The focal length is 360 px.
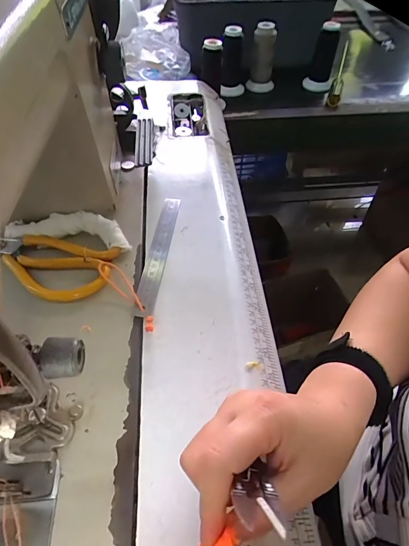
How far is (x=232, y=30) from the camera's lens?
27.62 inches

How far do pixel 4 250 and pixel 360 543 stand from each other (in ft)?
1.492

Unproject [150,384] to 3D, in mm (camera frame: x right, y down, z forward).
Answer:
(-44, 91, 291)

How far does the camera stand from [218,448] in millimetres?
177

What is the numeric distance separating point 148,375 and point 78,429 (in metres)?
0.064

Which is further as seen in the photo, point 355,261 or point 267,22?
point 355,261

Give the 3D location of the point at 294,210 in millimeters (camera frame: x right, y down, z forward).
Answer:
(417, -288, 1652)

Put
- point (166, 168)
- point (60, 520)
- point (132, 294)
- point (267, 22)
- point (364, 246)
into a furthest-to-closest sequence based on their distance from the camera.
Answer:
point (364, 246) > point (267, 22) > point (166, 168) > point (132, 294) > point (60, 520)

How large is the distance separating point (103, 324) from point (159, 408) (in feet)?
0.312

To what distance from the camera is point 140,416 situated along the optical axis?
0.275 meters

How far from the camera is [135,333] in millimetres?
320

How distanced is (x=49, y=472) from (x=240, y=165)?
1.469m

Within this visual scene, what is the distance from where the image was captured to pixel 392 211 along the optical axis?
1334 mm

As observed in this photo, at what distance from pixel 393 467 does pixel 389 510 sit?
3.6 cm

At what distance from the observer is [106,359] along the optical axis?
1.003ft

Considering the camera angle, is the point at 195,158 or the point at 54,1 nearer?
the point at 54,1

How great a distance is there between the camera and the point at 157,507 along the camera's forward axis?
238 millimetres

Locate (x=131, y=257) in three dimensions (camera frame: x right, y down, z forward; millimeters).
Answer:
(-77, -17, 378)

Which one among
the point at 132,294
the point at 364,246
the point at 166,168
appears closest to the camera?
the point at 132,294

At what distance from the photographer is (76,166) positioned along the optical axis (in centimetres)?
37.0

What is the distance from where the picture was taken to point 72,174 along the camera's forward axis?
14.81 inches

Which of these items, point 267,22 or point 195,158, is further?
point 267,22

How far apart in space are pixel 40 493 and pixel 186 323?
16.4 centimetres
